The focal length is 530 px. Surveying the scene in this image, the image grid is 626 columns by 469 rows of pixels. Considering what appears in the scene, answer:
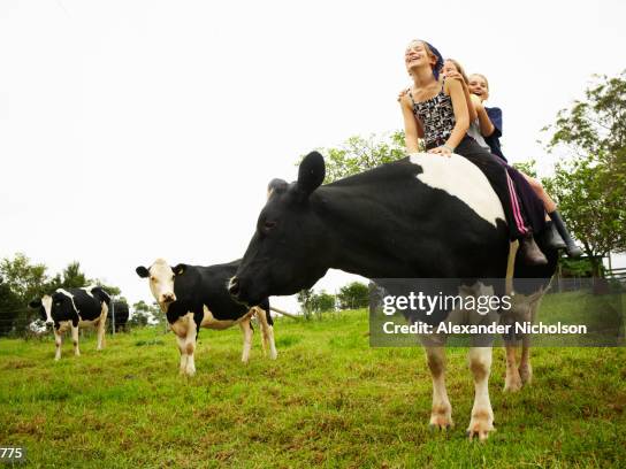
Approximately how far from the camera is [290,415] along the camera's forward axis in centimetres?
506

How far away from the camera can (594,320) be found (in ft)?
26.1

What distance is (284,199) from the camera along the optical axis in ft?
12.2

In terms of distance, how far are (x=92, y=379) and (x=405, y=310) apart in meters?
7.02

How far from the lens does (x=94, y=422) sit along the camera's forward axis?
18.5 ft

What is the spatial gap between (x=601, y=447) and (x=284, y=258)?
2.22m

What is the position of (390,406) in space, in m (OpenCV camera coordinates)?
(0.75, 1.66, 5.12)

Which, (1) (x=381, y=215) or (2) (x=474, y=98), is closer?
(1) (x=381, y=215)

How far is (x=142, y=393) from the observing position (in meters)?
7.26

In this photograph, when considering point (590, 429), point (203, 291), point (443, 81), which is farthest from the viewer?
point (203, 291)

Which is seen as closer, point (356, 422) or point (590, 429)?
point (590, 429)

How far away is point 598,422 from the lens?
3.77 m

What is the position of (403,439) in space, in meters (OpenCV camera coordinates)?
(0.67, 1.53, 3.97)

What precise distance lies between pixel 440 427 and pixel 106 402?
14.9 feet

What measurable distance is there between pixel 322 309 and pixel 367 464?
20491mm

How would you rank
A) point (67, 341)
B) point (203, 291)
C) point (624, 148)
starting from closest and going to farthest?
point (203, 291)
point (67, 341)
point (624, 148)

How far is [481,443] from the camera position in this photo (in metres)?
3.57

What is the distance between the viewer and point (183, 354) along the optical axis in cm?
971

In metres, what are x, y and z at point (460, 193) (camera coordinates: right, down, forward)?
(1.08, -0.30, 3.89)

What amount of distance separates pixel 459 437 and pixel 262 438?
163cm

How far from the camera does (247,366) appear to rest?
9603 mm

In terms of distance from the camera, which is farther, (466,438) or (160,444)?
(160,444)

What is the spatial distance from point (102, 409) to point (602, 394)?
540cm
